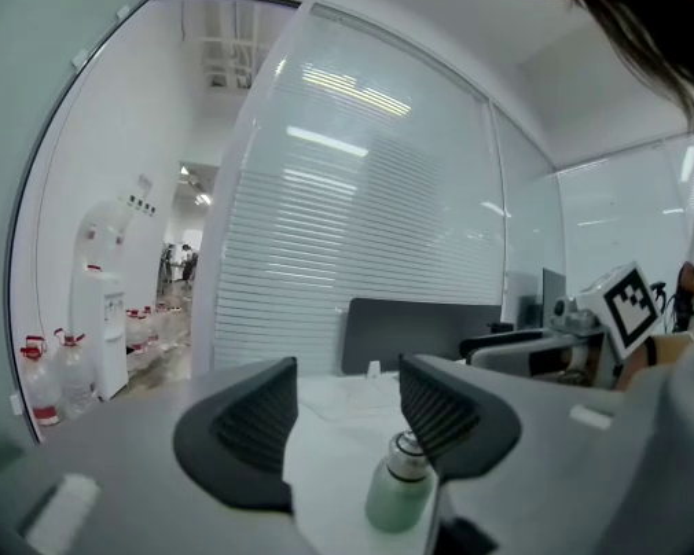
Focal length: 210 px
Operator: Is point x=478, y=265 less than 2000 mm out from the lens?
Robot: Yes
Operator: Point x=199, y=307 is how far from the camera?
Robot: Approx. 459 mm
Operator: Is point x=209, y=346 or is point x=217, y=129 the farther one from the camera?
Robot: Point x=217, y=129
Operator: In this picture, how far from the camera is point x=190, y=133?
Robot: Approx. 1767 mm
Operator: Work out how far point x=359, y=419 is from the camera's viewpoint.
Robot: Approx. 403 mm
